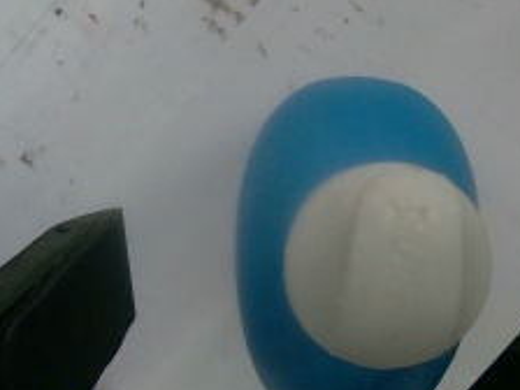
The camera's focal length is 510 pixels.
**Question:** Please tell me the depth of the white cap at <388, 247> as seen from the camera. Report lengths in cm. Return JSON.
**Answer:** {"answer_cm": 7}

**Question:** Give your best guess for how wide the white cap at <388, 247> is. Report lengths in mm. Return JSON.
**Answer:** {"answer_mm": 30}

